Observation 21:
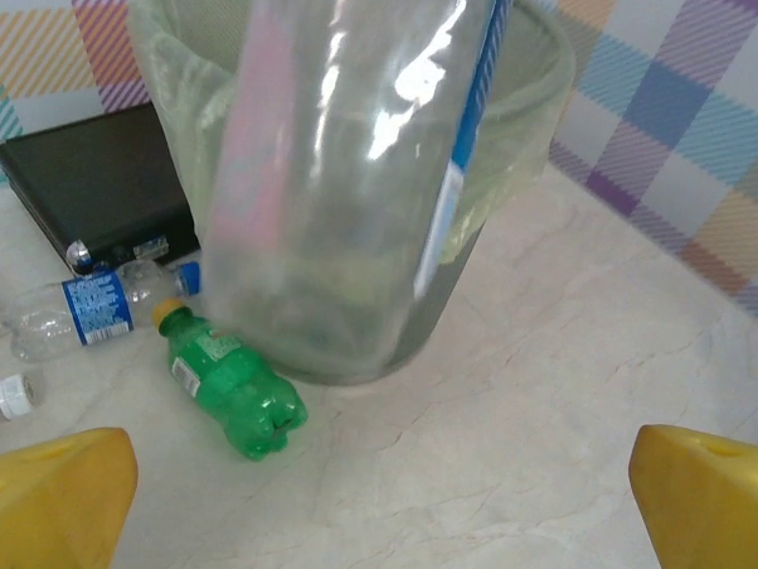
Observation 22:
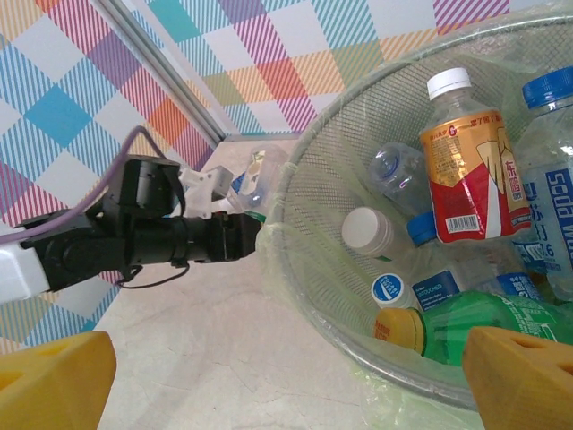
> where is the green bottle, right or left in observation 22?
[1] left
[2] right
2
